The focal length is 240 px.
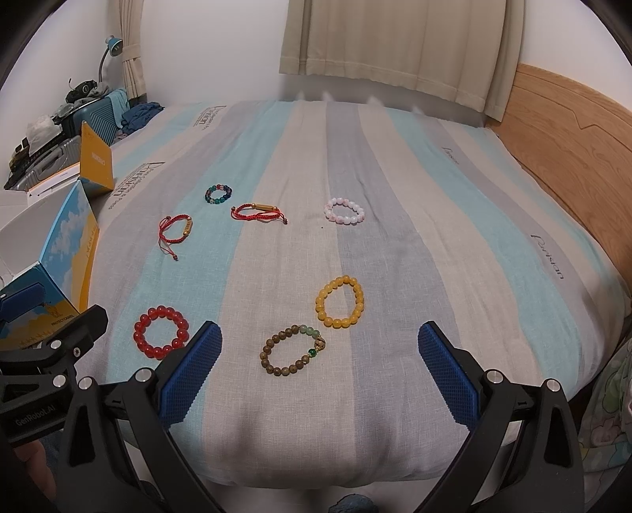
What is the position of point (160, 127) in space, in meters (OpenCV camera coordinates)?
(-0.741, -0.592, 0.804)

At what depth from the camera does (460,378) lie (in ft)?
0.217

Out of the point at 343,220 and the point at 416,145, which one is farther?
the point at 416,145

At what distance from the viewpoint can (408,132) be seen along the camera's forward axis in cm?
86.7

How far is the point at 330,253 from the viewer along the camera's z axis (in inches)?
13.38

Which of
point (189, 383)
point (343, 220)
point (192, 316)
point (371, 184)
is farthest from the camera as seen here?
point (371, 184)

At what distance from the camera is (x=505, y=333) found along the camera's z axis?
0.259 metres

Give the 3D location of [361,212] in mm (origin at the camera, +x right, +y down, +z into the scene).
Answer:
(65, -77, 406)

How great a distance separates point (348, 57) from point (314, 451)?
128.7 cm

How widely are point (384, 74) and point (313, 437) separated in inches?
50.92

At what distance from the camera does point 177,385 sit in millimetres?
61

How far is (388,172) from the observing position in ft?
1.868

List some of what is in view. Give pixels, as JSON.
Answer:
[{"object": "wooden headboard", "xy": [572, 141]}, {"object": "yellow bead bracelet", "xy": [339, 301]}, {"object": "brown bead bracelet", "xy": [293, 351]}]

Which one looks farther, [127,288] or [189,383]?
[127,288]

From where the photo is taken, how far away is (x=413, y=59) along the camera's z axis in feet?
2.670

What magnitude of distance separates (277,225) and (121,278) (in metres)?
0.260

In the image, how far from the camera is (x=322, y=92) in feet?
3.447

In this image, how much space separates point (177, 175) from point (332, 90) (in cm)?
95.5
